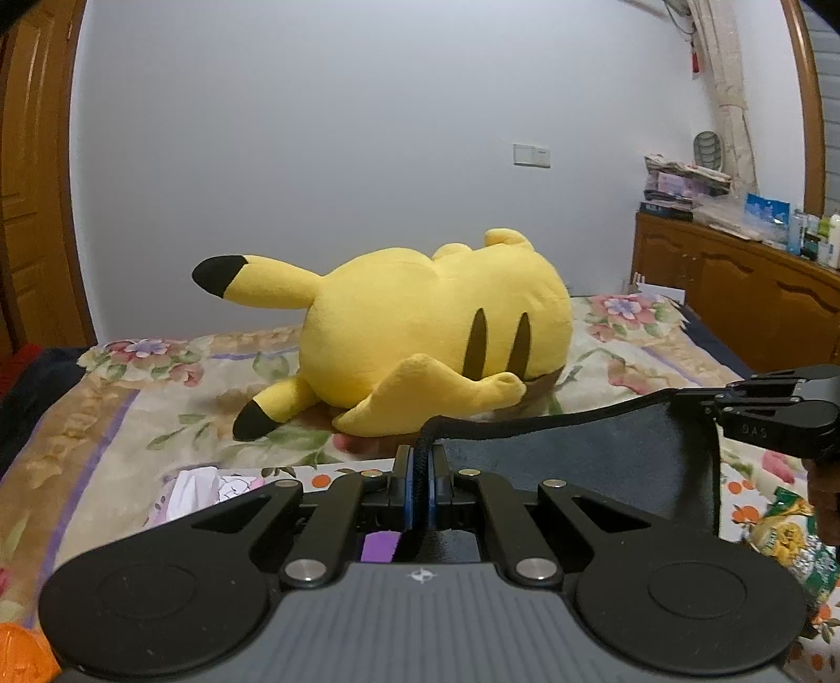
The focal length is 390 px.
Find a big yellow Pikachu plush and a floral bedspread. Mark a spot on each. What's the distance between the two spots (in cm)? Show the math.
Big yellow Pikachu plush: at (407, 338), depth ≈ 45.9 cm
Floral bedspread: at (153, 409), depth ≈ 51.1 cm
Gap across the image ≈ 42.4 cm
Depth gap = 51.1 - 45.9 = 5.2 cm
Total distance = √(gap across the image² + depth gap²) = √(42.4² + 5.2²) = 42.7 cm
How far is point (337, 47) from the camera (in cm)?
109.3
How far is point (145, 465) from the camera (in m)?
0.407
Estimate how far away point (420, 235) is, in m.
1.496
